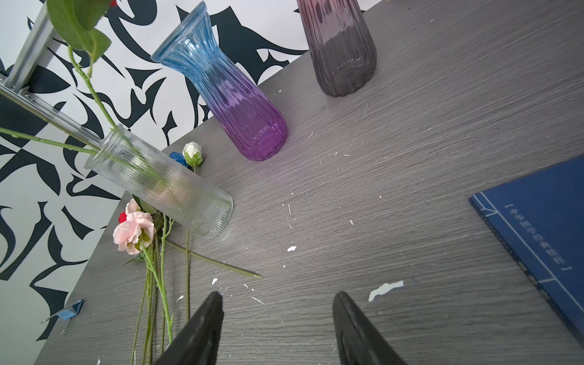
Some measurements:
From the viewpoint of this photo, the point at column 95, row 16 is 216 millimetres away.
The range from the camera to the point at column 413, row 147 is 246 millimetres.
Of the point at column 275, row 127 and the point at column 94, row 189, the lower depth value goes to the point at column 275, row 127.
